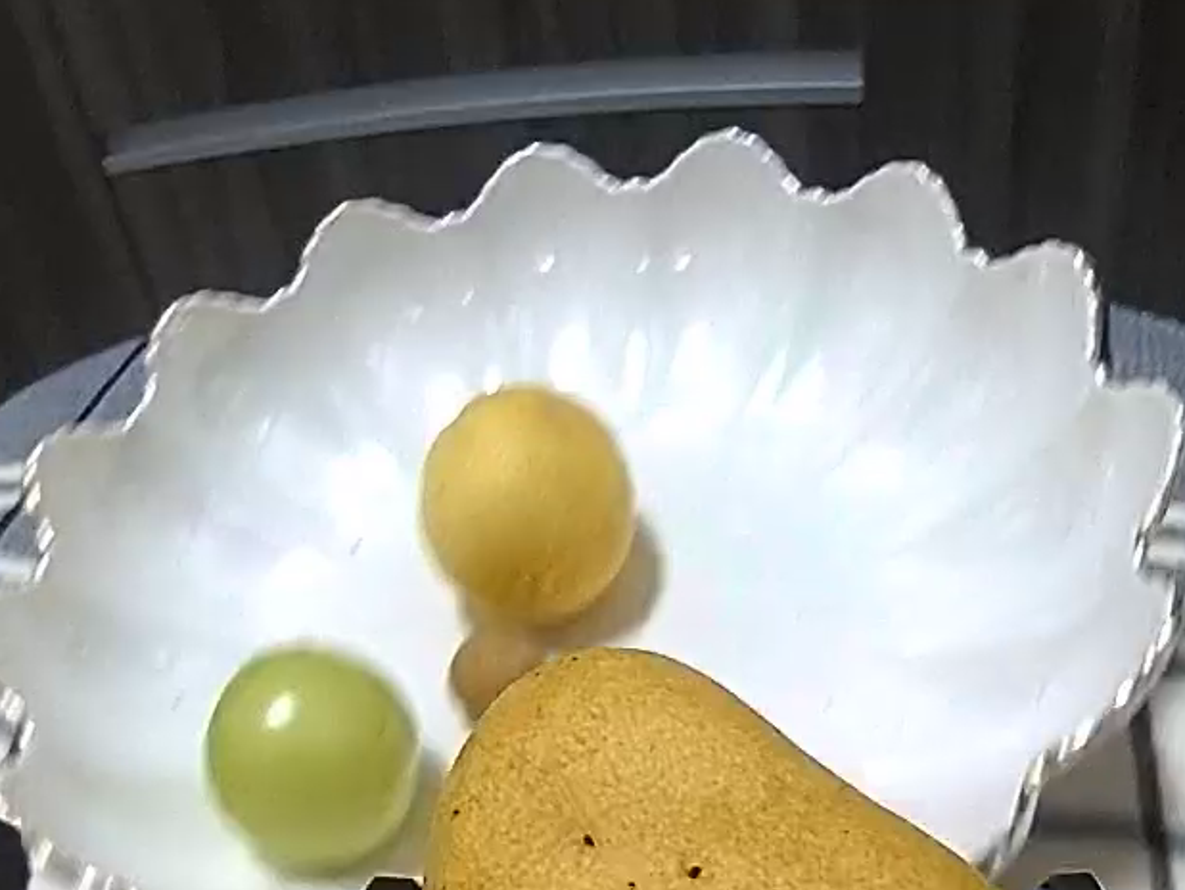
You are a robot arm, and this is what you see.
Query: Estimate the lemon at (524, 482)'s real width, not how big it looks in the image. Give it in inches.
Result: around 2.2 in
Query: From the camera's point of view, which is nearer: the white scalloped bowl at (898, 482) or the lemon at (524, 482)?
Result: the lemon
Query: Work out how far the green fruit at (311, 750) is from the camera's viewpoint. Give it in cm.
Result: around 23.0 cm
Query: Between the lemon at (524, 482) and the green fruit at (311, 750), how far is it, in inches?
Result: around 3.2 in
